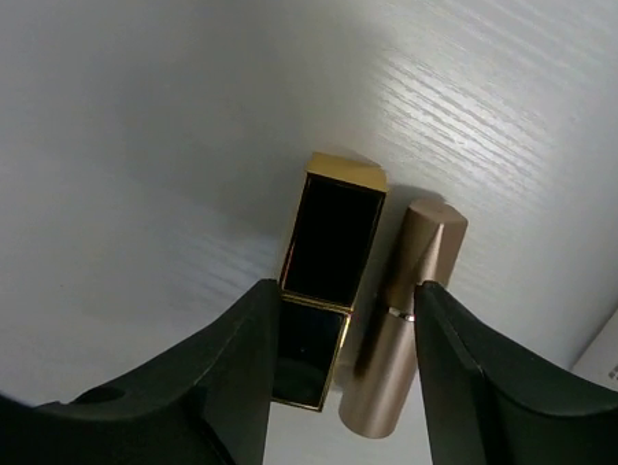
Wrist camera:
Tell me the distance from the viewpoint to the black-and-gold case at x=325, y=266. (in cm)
14.7 centimeters

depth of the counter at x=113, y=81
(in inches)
5.8 inches

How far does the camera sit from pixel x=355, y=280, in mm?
147 millimeters

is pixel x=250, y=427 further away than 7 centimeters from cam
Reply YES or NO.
YES

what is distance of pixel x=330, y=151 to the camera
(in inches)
6.2 inches

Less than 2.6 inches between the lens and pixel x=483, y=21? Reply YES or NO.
NO

